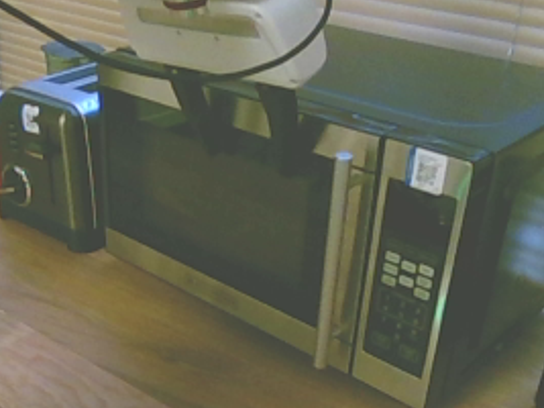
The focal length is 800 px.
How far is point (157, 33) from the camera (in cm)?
68.2
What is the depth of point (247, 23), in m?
0.592
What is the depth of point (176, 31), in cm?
66.1
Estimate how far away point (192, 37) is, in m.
0.650
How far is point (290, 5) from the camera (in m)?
0.560
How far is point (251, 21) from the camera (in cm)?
58.8
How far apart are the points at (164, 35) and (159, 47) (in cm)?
1.8
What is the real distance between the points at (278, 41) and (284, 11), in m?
0.021
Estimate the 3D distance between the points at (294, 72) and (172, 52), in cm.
14.1
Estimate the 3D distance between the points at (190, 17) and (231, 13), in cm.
5.1
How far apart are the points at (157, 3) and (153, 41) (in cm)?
4.5
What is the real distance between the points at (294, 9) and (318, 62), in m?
0.045
